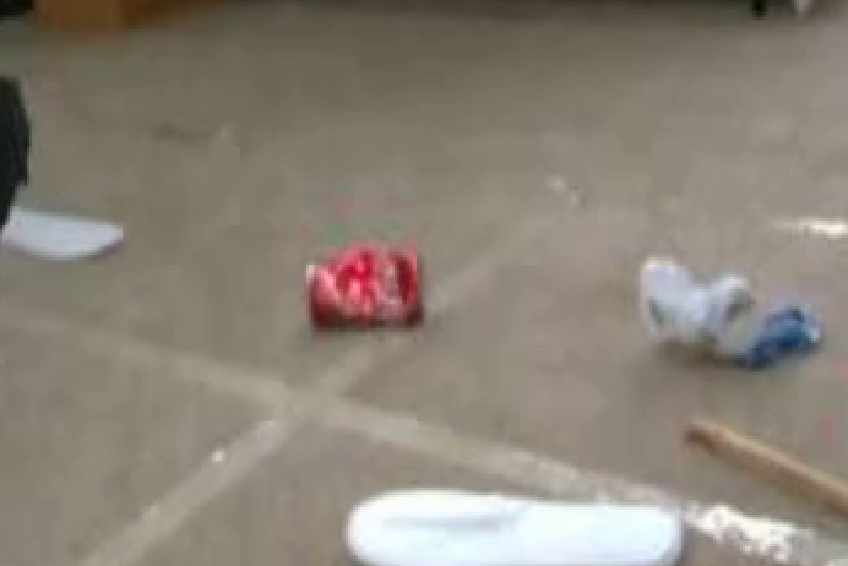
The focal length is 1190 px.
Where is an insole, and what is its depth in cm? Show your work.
Position in the image: (515, 535)
Edges: (344, 536), (685, 536)
Span in pixels = 685 - 344 = 341 px
Physical span ≈ 27.9 cm
Depth = focal length × physical span / span in pixels = 1190 × 27.9 / 341 = 97.4 cm
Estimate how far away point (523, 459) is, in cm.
108.8
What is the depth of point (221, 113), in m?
2.235
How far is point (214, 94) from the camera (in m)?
2.350
